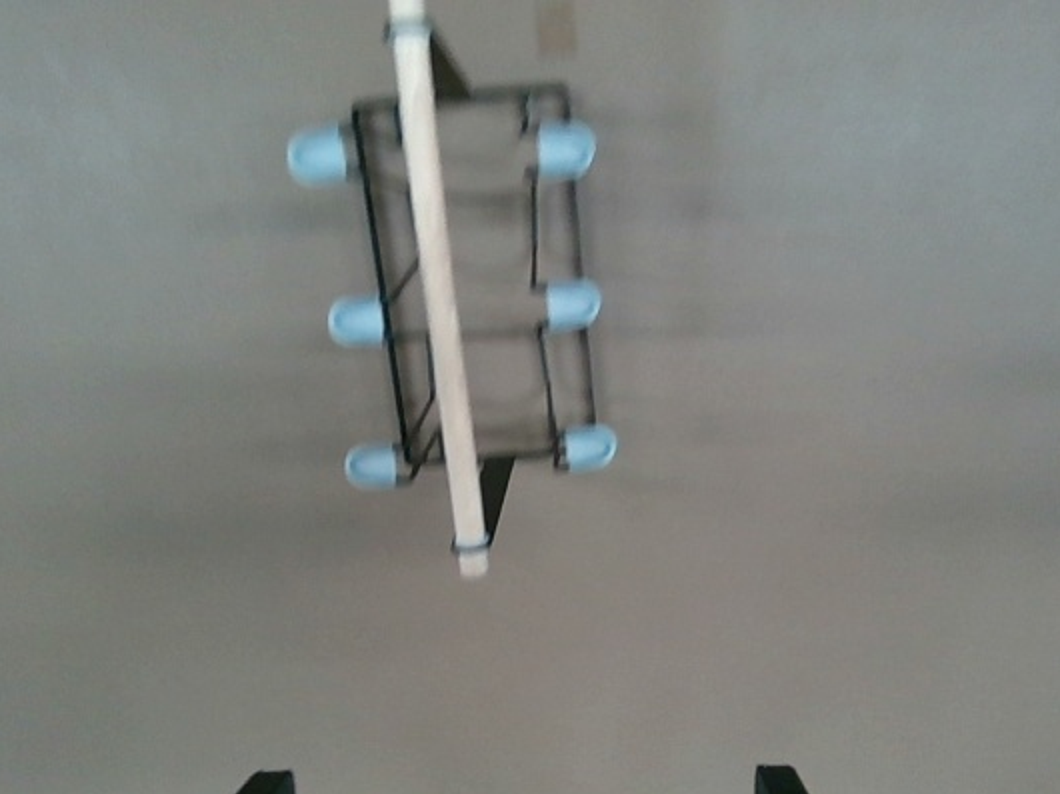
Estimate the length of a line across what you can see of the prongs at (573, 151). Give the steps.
Actual size ≈ 2.6 cm
Opposite edges: (537, 151), (595, 151)
Apparent size = 595 - 537 = 58 px
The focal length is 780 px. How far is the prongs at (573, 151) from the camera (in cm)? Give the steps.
Distance = focal length × actual size / apparent size = 780 × 2.6 / 58 = 35.0 cm
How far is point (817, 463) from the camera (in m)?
0.539
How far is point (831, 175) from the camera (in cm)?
48.0
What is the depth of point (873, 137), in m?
0.474
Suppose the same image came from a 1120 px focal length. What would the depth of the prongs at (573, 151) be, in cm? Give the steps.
Distance = focal length × actual size / apparent size = 1120 × 2.6 / 58 = 50.2 cm
